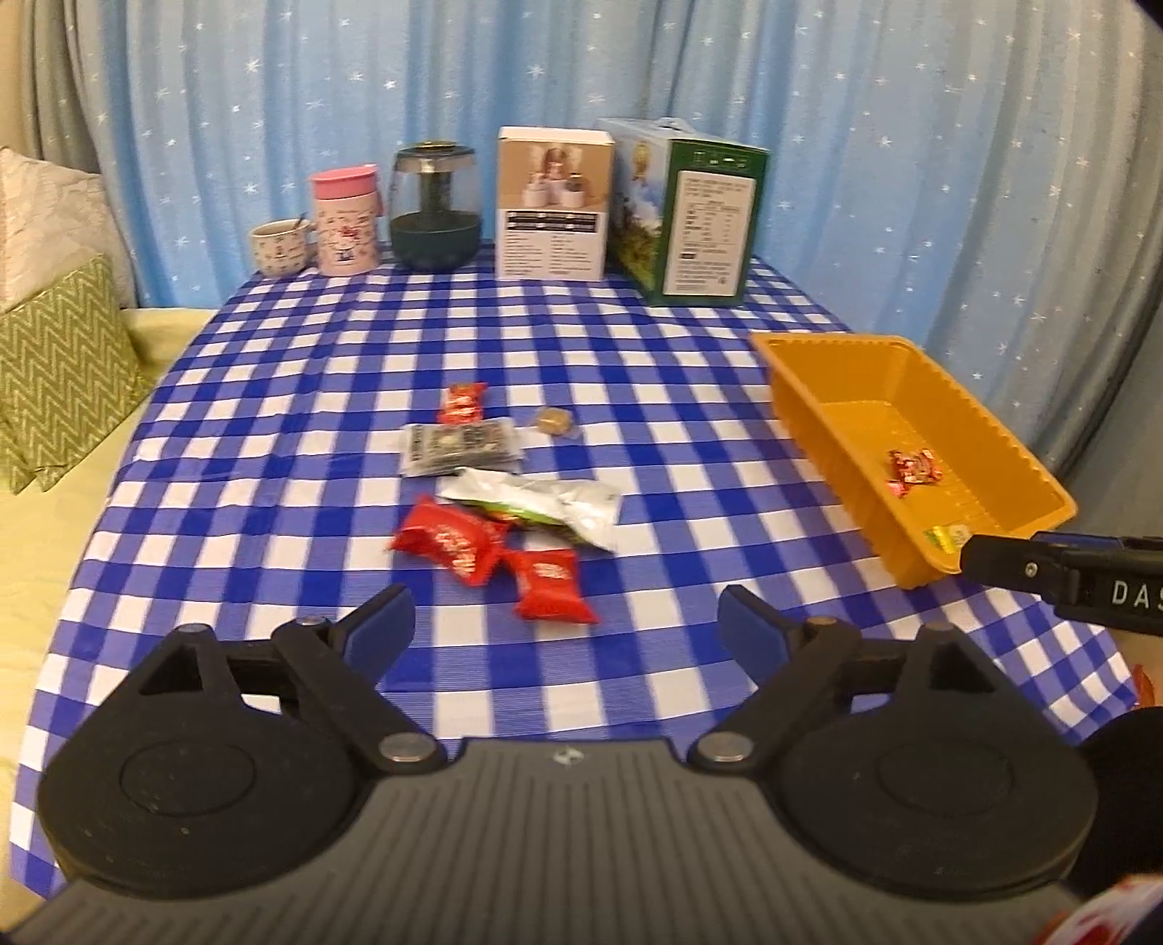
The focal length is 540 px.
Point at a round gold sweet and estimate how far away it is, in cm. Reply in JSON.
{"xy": [554, 420], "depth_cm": 42.3}
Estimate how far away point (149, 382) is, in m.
0.978
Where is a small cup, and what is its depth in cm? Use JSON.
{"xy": [280, 248], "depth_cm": 61.5}
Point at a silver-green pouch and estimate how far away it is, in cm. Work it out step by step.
Location: (546, 506)
Endpoints: (460, 470), (618, 521)
Apparent size = sqrt((618 - 460)^2 + (521 - 470)^2) = 166 px
Real size: about 10.8 cm
Depth = focal length * real size / apparent size = 540 * 10.8 / 166 = 35.1 cm
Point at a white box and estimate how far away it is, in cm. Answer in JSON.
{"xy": [553, 204], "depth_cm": 60.0}
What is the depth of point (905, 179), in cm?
74.7
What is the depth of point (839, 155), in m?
0.758
